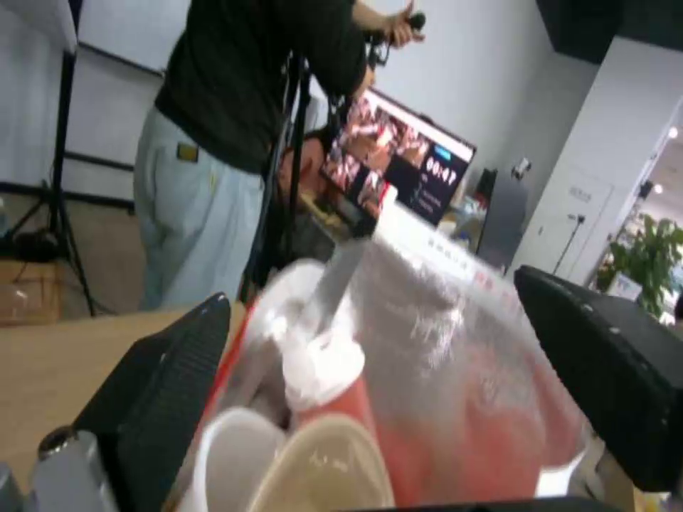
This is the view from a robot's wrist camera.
Would you say pixel (131, 67) or pixel (109, 338) is farther from the camera?
Pixel (131, 67).
Would you say pixel (25, 153) or pixel (602, 79) is farther from the camera?
Pixel (602, 79).
Would you say pixel (119, 173) or pixel (516, 79) is farther from the camera?
Pixel (516, 79).
